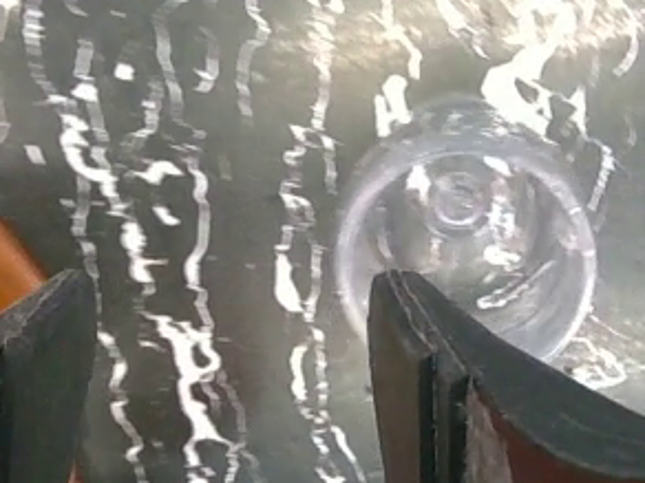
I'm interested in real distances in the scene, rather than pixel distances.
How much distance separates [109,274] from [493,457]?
0.339 m

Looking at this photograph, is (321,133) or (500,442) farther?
(321,133)

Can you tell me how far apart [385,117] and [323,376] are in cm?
12.1

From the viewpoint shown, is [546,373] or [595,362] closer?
[546,373]

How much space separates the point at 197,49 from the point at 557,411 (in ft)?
1.045

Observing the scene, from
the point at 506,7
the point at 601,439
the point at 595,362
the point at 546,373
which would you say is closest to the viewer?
the point at 601,439

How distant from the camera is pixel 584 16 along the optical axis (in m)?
0.355

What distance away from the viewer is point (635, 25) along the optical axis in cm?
35.3

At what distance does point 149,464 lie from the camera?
0.424 metres

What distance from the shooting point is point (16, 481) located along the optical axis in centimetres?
10.8

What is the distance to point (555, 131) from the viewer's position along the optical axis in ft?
1.200

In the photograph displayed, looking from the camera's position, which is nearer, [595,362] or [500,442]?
[500,442]

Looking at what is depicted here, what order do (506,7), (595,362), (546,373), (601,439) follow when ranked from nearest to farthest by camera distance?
1. (601,439)
2. (546,373)
3. (506,7)
4. (595,362)

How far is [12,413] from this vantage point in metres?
0.106

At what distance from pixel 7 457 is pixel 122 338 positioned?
313mm

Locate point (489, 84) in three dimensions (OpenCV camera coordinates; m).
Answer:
(0.070, -0.066, 0.366)

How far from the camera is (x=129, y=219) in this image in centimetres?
40.0

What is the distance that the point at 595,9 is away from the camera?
0.354 metres

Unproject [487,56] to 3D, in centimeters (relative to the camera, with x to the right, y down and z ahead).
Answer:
(6.8, -7.8, 36.3)

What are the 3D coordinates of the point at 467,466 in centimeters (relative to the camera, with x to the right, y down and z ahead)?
(1.6, 2.5, 10.1)

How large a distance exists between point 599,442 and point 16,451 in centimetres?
7.0

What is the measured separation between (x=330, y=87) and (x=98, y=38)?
0.108m

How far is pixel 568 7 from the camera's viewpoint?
35.5 centimetres
